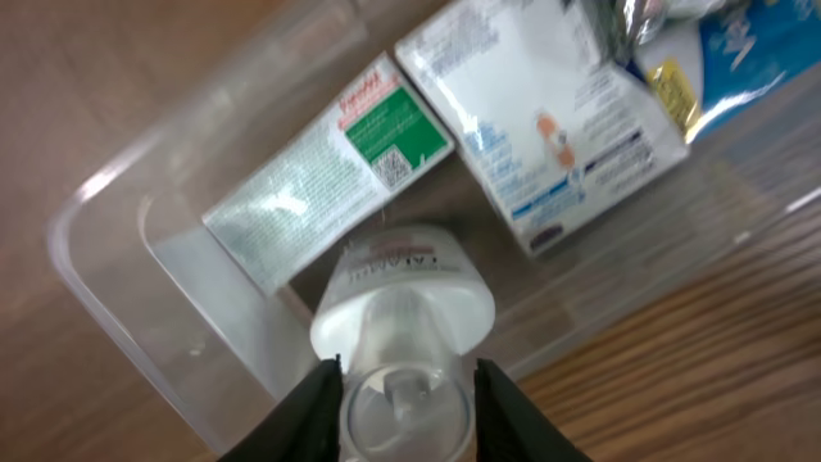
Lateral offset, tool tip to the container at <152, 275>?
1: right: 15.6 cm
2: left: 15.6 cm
2
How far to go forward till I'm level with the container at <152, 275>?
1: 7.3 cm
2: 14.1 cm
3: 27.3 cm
2
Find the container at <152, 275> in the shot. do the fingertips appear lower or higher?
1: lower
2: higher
1
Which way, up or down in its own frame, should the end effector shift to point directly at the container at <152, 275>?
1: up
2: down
2
